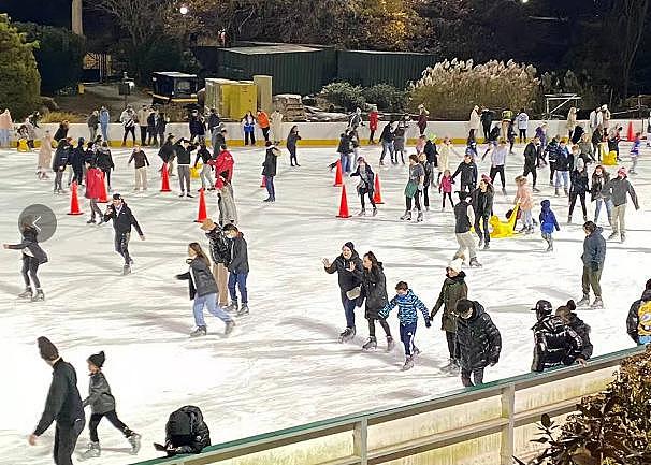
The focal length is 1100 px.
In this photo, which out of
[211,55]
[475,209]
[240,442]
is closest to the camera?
[240,442]

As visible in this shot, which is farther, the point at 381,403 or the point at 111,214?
the point at 111,214

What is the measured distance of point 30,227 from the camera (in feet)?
43.3

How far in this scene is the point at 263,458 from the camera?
19.2ft

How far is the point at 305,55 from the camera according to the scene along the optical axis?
4138 centimetres

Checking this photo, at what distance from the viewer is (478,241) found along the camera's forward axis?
17234 millimetres

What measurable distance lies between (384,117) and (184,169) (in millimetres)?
15619

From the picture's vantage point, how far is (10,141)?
85.6ft

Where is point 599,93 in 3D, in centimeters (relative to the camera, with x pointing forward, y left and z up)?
(4281, -1066, 538)

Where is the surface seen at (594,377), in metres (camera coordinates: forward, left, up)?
(7.04, -1.72, -0.93)

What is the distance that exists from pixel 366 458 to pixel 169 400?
4.23 m

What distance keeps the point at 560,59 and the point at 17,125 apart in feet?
93.6

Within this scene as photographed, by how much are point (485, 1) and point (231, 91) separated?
63.1 ft

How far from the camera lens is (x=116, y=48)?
43.4 m

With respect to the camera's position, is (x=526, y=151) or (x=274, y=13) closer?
(x=526, y=151)

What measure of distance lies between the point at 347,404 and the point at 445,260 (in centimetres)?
626

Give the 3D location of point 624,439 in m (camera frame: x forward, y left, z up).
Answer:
(3.50, -0.95, -0.66)

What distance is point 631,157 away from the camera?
27219 mm

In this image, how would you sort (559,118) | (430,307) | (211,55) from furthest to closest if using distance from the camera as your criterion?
1. (211,55)
2. (559,118)
3. (430,307)

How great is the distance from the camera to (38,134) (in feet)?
85.2

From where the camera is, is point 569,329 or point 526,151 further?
point 526,151

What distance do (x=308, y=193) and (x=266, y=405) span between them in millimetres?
11810

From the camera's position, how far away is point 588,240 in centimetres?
1298
